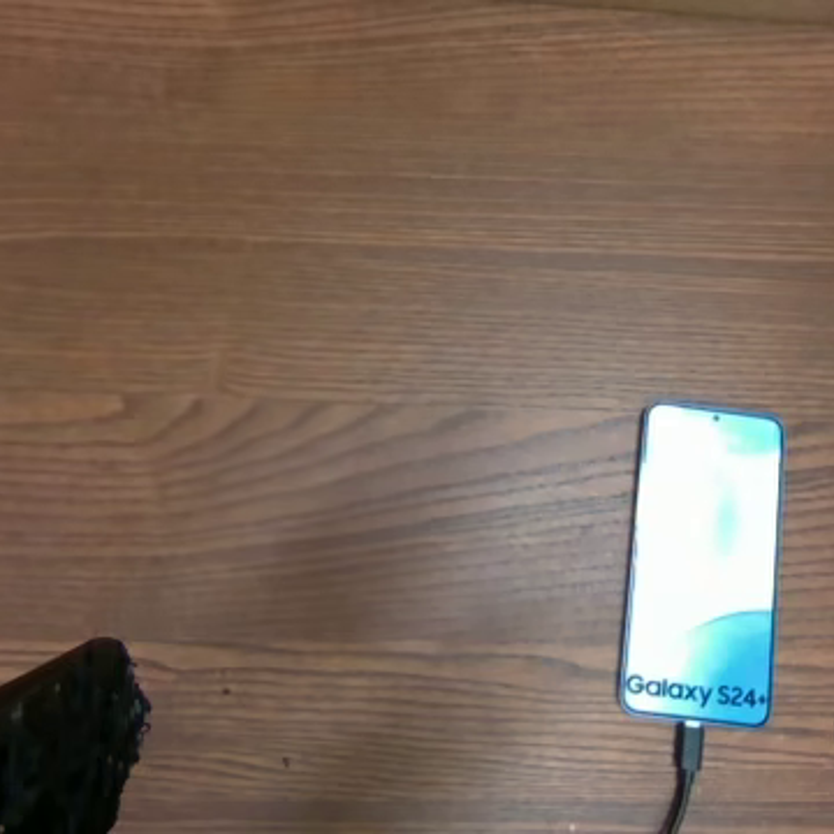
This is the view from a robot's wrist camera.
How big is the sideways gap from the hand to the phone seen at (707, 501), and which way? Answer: Right 0.104 metres.
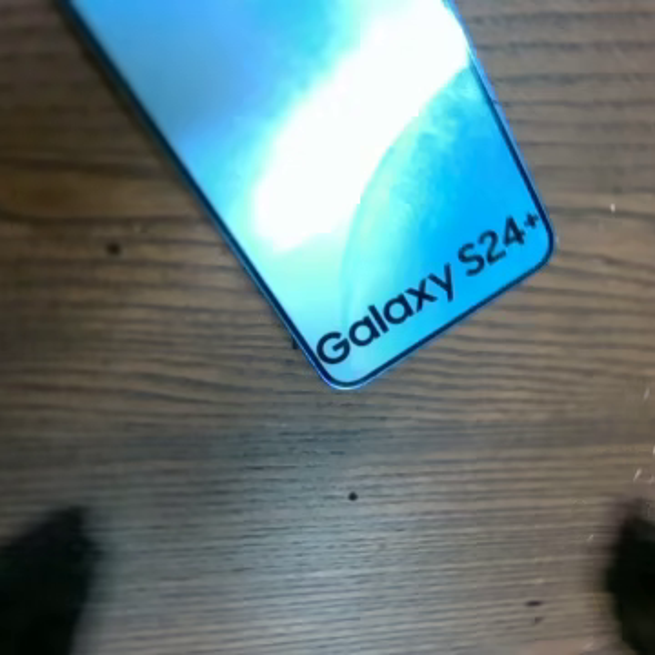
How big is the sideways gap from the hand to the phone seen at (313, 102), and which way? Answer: Left 0.011 metres.
